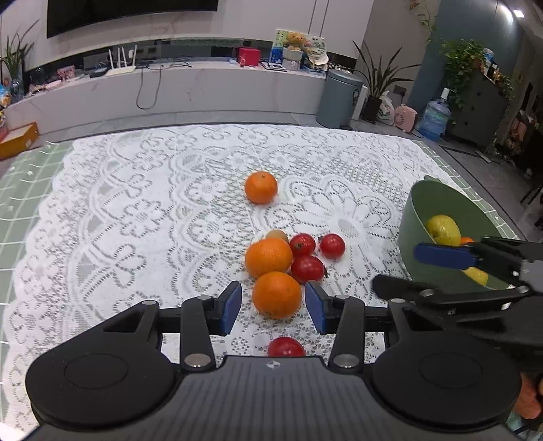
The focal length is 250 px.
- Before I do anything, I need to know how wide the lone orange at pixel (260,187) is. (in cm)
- About 4.3 cm
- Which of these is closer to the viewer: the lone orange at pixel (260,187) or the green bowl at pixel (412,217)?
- The green bowl
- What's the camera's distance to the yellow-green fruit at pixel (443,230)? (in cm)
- About 28.7 cm
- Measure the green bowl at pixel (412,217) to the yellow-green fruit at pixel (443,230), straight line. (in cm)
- About 7.6 cm
